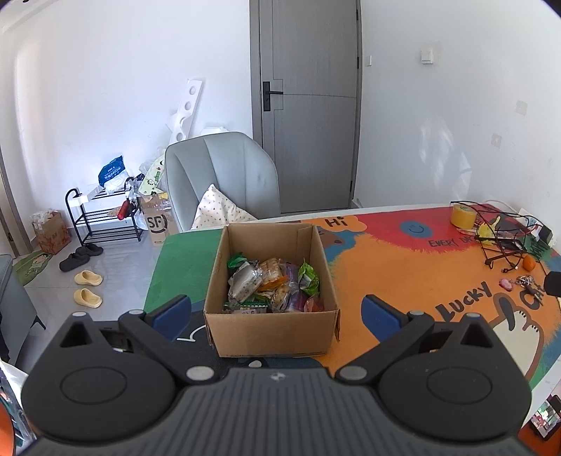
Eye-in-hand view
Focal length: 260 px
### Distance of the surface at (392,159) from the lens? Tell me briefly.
About 157 centimetres from the camera.

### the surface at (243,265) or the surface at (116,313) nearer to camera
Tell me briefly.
That would be the surface at (243,265).

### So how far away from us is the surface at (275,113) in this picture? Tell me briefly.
About 181 centimetres from the camera.

